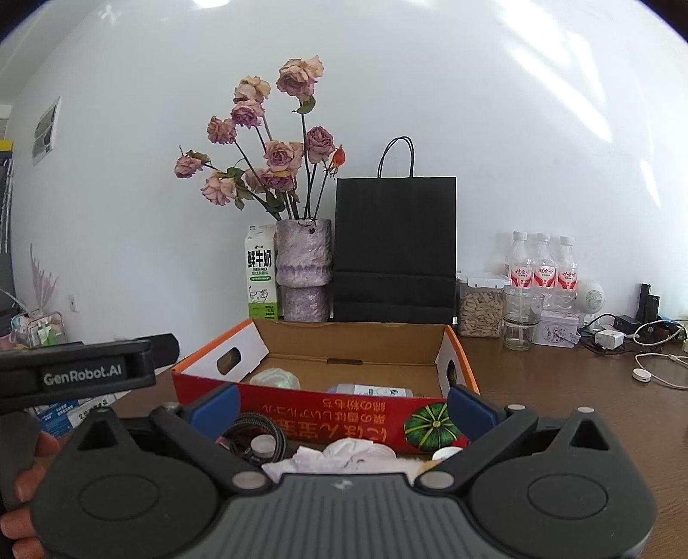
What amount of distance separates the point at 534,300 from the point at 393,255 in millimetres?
295

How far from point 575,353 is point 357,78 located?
79.4 cm

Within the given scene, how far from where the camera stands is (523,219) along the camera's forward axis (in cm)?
63.3

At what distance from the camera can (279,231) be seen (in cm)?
67.6

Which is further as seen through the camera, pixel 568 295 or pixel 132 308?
pixel 132 308

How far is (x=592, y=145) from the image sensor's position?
1.736ft

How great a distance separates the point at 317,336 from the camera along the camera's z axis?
51.7 centimetres

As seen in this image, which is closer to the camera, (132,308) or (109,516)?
(109,516)

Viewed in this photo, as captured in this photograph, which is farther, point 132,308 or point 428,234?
point 132,308

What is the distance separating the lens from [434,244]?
59.6cm

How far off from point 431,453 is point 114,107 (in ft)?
4.90

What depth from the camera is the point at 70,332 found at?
1189mm

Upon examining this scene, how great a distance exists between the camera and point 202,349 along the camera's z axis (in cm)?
38.5

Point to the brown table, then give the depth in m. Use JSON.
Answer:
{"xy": [559, 387], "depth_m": 0.396}

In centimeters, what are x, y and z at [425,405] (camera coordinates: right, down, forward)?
(7.3, 8.5, 27.4)

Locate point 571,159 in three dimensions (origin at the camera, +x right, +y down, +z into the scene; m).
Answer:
(0.544, -0.362, 0.559)

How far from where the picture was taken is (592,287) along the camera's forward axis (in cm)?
56.8

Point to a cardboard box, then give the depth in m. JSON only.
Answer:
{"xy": [326, 404], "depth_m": 0.289}

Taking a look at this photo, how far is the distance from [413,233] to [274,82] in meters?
0.57
